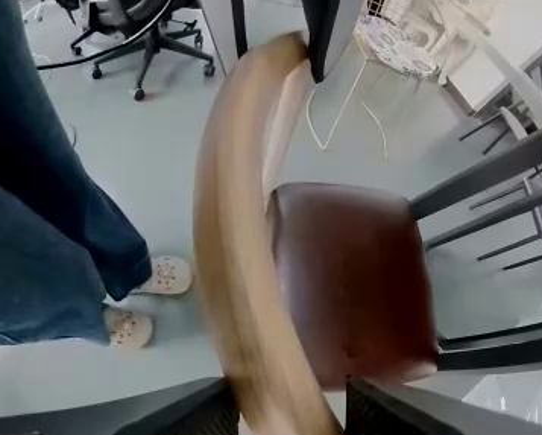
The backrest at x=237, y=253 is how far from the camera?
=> About 7.5 centimetres from the camera.
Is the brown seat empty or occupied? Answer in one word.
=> Empty
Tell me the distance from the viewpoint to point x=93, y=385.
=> Somewhere near 51.9 centimetres.
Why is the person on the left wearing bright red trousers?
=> The trousers are blue denim, not red.
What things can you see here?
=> Chairs, a person's legs in jeans, pale shoes, cables, grey floor
